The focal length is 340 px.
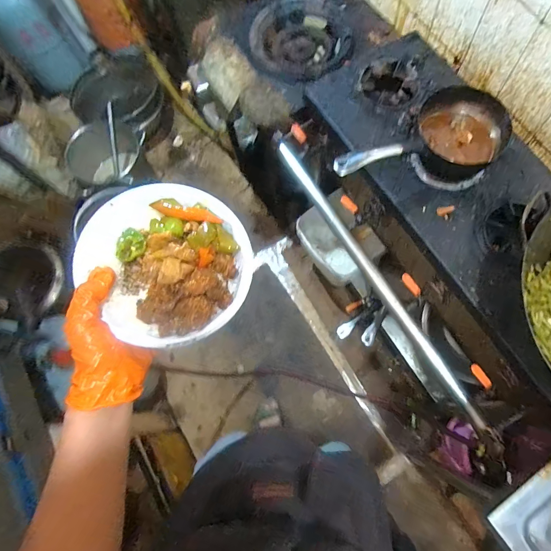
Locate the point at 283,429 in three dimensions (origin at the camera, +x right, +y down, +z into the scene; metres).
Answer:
(0.042, 0.694, 1.478)

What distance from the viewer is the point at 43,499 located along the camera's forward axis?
318mm

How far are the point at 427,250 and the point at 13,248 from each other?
5.546 ft

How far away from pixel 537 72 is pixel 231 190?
1378 millimetres

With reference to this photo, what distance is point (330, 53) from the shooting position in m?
1.211

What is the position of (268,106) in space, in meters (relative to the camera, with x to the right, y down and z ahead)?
(-0.014, -0.519, 1.122)

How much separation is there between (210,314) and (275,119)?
3.023 feet

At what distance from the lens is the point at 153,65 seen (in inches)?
82.21

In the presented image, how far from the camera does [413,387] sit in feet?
4.811

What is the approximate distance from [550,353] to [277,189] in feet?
4.471

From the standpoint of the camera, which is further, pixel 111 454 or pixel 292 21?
pixel 292 21

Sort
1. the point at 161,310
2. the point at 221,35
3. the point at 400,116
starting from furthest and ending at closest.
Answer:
the point at 221,35, the point at 400,116, the point at 161,310

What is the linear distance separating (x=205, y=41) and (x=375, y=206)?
0.904 meters

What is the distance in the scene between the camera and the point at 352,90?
3.111 feet

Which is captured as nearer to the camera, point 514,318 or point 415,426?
point 514,318

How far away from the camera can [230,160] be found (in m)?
2.053

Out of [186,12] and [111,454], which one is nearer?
[111,454]

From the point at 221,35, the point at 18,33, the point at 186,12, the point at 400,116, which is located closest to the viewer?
the point at 400,116

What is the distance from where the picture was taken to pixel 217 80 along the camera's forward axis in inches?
46.18

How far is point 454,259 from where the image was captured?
0.756 meters

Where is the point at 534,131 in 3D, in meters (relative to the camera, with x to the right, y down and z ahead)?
(0.725, -0.397, 0.934)

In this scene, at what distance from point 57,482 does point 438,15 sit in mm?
1407

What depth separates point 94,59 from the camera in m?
2.192
